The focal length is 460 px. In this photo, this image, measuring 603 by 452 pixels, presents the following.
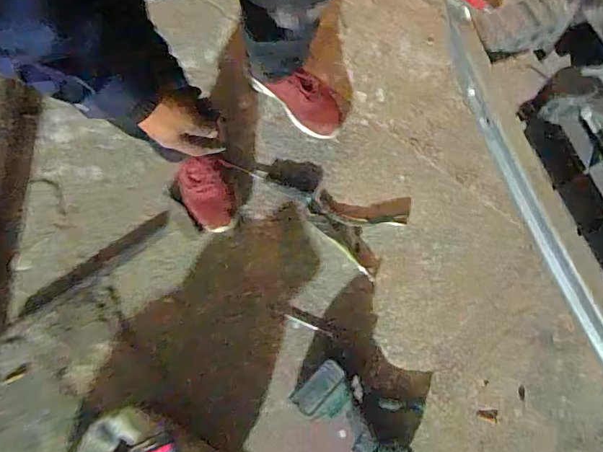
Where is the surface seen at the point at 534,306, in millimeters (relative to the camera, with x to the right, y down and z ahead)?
(485, 165, 946)

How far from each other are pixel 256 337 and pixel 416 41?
81.2 centimetres

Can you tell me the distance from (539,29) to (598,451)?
2.559 feet

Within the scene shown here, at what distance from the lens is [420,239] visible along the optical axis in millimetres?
1001

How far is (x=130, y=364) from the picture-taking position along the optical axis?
94.5cm

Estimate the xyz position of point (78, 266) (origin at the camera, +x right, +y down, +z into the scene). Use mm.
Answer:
(-460, 79, 1017)

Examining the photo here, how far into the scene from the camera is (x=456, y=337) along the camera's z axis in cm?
94.9

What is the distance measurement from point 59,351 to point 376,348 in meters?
0.621

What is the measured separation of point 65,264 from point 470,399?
86.8 cm

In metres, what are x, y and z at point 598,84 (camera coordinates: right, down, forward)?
(0.393, -0.187, 0.572)

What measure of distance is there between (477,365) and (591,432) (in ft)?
0.772

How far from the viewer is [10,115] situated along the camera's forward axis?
1.092 metres

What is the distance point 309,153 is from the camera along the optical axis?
3.487 feet

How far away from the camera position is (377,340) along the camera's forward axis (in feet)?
3.095

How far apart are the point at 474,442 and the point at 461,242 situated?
0.389 metres

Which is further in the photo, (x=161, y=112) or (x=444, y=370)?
(x=444, y=370)

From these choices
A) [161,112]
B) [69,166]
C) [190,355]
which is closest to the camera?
[161,112]

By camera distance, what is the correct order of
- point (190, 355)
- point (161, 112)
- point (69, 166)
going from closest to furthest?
point (161, 112)
point (190, 355)
point (69, 166)

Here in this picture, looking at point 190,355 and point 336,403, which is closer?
point 336,403

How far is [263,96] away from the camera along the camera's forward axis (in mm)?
1089

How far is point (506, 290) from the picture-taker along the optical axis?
96.2 centimetres

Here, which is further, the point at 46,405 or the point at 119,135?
the point at 119,135

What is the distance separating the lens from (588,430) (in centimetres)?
88.4
